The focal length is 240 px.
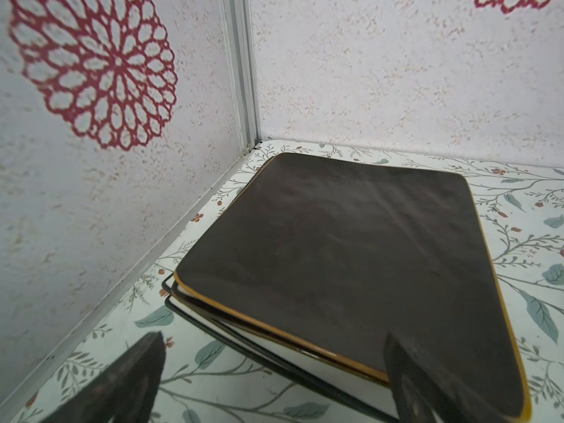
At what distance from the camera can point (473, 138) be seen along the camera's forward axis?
398 mm

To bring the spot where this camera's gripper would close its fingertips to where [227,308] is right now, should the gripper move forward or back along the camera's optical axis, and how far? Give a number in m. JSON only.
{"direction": "forward", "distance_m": 0.055}

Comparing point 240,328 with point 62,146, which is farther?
point 62,146

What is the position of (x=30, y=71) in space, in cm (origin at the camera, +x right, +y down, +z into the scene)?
(-20.4, -10.7, 18.4)

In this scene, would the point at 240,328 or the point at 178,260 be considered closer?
the point at 240,328

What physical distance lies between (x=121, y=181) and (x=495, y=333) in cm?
34.7

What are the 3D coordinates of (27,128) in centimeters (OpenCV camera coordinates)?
(-21.0, -6.4, 18.8)

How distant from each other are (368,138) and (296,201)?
284 mm

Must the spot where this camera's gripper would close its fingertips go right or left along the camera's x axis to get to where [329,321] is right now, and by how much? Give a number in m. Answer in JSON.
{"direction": "right", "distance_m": 0.032}

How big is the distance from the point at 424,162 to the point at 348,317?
1.032 ft

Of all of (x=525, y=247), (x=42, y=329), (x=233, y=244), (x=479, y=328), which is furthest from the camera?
(x=525, y=247)

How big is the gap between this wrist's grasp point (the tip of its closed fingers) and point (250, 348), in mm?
85

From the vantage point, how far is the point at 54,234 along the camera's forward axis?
0.22 metres

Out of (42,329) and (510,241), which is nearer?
(42,329)

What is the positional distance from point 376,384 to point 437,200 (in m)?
0.17

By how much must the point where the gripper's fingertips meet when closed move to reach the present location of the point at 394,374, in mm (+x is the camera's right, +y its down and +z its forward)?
(48, 10, 1)

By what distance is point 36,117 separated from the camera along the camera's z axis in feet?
0.63

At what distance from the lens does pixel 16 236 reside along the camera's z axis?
192mm

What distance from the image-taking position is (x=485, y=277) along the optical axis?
0.16 m

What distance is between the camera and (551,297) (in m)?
0.21

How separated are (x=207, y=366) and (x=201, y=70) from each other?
0.37 meters

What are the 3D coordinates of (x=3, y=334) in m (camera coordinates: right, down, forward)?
(-0.238, 0.099, 0.195)

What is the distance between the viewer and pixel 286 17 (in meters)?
0.39

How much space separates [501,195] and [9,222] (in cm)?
51.2

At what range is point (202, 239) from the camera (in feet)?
0.65

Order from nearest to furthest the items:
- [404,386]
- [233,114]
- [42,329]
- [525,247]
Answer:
1. [404,386]
2. [42,329]
3. [525,247]
4. [233,114]

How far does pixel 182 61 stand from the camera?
0.33 metres
